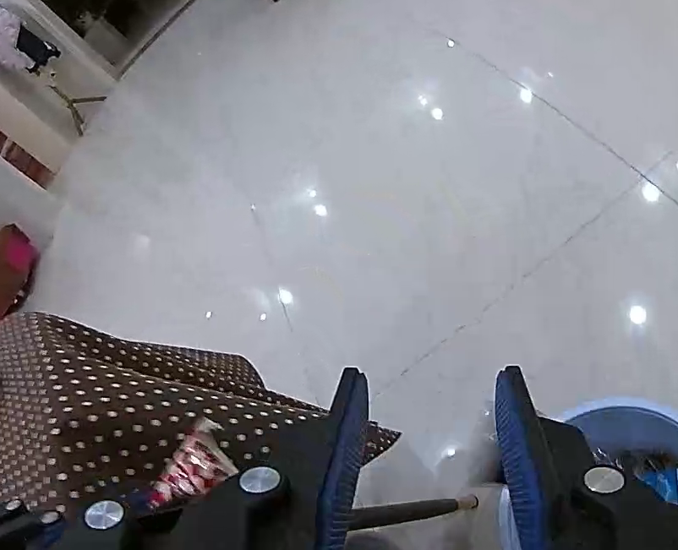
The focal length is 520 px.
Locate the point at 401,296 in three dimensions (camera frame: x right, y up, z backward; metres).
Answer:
(0.128, -0.045, -1.068)

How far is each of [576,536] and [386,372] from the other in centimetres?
95.1

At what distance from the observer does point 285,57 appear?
2.031 meters

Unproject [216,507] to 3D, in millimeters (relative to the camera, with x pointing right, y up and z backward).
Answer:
(-20, -35, -73)

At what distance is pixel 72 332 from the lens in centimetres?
35.4

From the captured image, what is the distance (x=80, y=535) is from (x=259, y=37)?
261.3 cm

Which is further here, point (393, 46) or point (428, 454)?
point (393, 46)

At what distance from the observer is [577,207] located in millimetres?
904

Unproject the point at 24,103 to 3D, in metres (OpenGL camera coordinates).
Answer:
(-2.596, 1.309, -3.512)

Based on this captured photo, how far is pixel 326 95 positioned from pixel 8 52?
3.409 metres

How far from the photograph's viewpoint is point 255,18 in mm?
2568

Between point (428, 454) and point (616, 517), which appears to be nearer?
point (616, 517)

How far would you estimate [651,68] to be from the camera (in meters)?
0.928

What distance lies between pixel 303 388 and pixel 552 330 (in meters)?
0.543

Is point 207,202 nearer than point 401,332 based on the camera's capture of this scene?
No

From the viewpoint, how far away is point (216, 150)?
195.7 cm

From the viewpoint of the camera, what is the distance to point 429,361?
0.955 metres

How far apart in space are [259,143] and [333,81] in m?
0.333

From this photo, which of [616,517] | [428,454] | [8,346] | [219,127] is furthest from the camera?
[219,127]

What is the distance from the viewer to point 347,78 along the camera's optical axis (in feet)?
5.340

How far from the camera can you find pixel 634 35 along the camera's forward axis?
0.999m

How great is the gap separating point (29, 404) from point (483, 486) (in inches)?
27.59

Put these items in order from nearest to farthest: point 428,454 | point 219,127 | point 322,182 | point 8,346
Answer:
1. point 8,346
2. point 428,454
3. point 322,182
4. point 219,127
